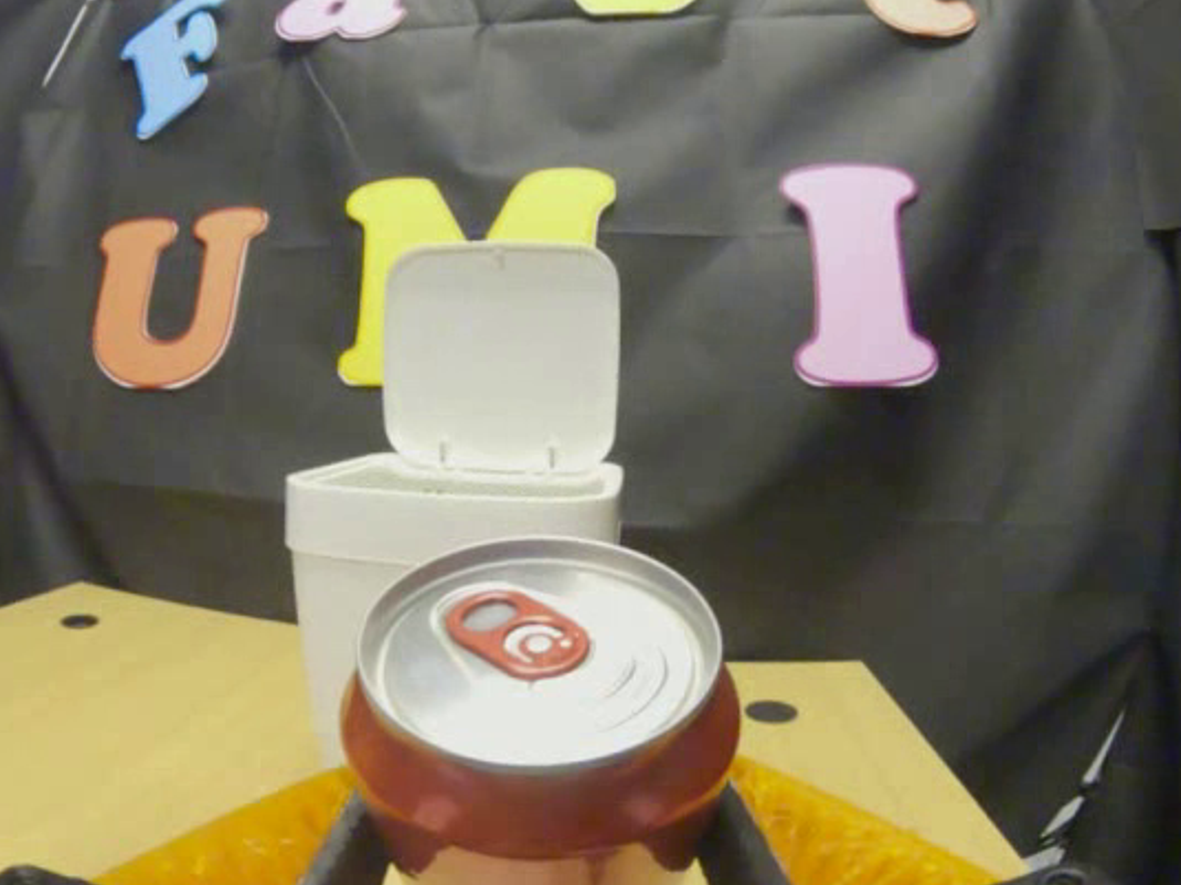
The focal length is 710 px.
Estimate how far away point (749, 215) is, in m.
0.767
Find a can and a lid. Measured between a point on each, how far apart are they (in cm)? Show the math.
Can: at (537, 722), depth ≈ 9.7 cm
Lid: at (499, 303), depth ≈ 54.4 cm
Offset across the image ≈ 18.7 cm
Depth offset = 54.4 − 9.7 = 44.7 cm
Distance = √(offset across the image² + depth offset²) = √(18.7² + 44.7²) = 48.5 cm
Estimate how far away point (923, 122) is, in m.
0.684
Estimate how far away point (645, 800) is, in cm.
9.5
